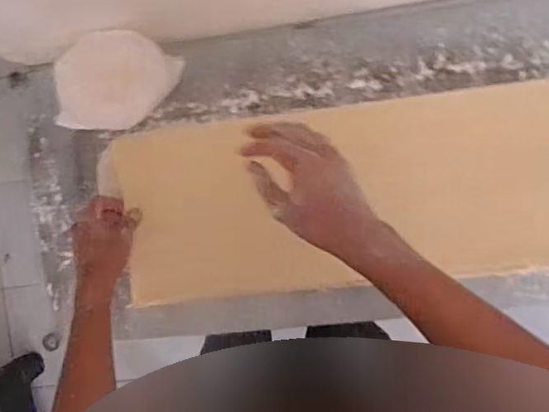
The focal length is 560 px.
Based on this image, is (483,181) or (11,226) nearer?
(483,181)

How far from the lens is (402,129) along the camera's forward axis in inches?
34.09

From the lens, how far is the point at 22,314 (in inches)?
60.75

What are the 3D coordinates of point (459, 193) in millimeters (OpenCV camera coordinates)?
(263, -17, 850)

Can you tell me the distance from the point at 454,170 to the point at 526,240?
5.34 inches

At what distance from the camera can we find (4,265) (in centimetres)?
155.0

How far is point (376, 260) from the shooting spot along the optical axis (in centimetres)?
50.5

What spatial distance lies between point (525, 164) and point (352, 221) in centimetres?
41.0

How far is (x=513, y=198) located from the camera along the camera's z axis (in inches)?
32.31

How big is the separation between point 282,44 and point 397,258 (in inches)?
14.54

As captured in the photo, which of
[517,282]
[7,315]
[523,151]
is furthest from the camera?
[7,315]

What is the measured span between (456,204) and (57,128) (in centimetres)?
57.7

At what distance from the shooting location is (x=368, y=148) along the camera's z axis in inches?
34.68

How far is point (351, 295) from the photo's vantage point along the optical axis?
74.6cm

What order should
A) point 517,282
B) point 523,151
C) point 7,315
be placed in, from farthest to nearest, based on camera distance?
point 7,315 → point 523,151 → point 517,282

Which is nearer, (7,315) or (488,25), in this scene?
(488,25)

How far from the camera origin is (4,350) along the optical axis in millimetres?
1515

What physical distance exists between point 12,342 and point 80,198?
998 mm

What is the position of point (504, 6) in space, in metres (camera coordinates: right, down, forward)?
(0.279, -0.245, 0.738)

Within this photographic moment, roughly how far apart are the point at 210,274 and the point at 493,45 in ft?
1.513

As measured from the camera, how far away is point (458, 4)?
29.00 inches

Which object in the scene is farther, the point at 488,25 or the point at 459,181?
the point at 459,181

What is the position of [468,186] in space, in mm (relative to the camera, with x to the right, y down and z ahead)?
(273, -27, 844)
